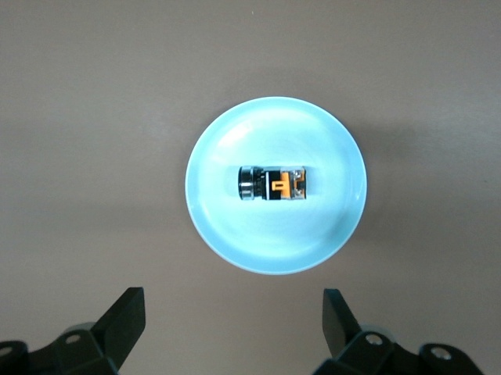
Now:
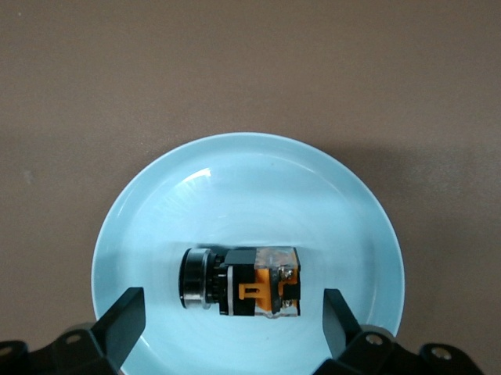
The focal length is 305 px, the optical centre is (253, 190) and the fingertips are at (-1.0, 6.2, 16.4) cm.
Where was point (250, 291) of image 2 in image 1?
[278, 186]
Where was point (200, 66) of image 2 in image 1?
[243, 56]
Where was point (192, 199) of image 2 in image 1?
[241, 139]
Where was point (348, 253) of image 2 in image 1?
[335, 168]
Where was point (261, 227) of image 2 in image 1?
[282, 154]
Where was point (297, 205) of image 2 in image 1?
[304, 140]
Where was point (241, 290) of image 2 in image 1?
[273, 185]
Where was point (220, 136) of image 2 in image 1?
[257, 99]
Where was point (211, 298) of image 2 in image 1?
[256, 191]
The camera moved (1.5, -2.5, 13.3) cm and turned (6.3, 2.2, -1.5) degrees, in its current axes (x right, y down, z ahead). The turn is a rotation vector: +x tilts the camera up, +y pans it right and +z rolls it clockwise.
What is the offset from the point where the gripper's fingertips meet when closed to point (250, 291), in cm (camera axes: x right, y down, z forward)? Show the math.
Match in image 1: (278, 186)
Lens distortion: small
With the camera's turn undone = (278, 186) rotated by (-6.3, -2.2, 1.5) degrees = (266, 220)
Shift in y = 220 − 291 = -71 px
Pixels from centre = 220 − 190 = 30 px
Depth = (focal length × move down − pixels from centre × move ahead) / shift = (305 × (-2.5) − 30 × 13.3) / (-71) = (-762.5 − 399) / (-71) = -1161.5 / (-71) = 16.4 cm
Right of the camera = (x − centre x) × depth / focal length = (250 − 253) × 16.4 / 305 = -0.2 cm
Down from the camera = (y − centre y) × depth / focal length = (291 − 190) × 16.4 / 305 = 5.4 cm
From the fingertips = (right, down, depth) − fingertips = (-0.2, 5.4, 16.4) − (-1.0, 6.2, 16.4) = (0.8, -0.8, 0.0) cm
Between the fingers? yes
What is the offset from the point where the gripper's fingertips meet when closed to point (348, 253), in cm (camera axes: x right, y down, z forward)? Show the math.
Match in image 1: (335, 168)
Lens distortion: small
With the camera's turn undone = (335, 168) rotated by (-6.3, -2.2, 1.5) degrees = (323, 204)
Shift in y = 204 − 253 = -49 px
Pixels from centre = 204 − 190 = 14 px
Depth = (focal length × move down − pixels from centre × move ahead) / shift = (305 × (-2.5) − 14 × 13.3) / (-49) = (-762.5 − 186.2) / (-49) = -948.7 / (-49) = 19.4 cm
Right of the camera = (x − centre x) × depth / focal length = (348 − 253) × 19.4 / 305 = 6.0 cm
Down from the camera = (y − centre y) × depth / focal length = (253 − 190) × 19.4 / 305 = 4.0 cm
From the fingertips = (right, down, depth) − fingertips = (6.0, 4.0, 19.4) − (-1.0, 6.2, 16.4) = (7.0, -2.2, 3.0) cm
Between the fingers? no
